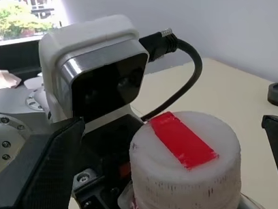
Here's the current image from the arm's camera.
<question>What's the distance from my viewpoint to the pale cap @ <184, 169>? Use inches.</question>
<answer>3.1 inches, roughly.</answer>
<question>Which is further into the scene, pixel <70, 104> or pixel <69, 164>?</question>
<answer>Pixel <70, 104>.</answer>
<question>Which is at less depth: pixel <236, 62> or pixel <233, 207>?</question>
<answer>Going with pixel <233, 207>.</answer>
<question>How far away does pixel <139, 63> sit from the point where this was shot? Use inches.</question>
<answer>It's 5.0 inches away.</answer>
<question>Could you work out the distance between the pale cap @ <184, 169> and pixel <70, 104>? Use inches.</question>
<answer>I'd say 2.5 inches.</answer>
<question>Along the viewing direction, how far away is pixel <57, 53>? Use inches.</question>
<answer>I'd estimate 4.5 inches.</answer>
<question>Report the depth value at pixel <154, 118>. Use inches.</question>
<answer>4.2 inches.</answer>
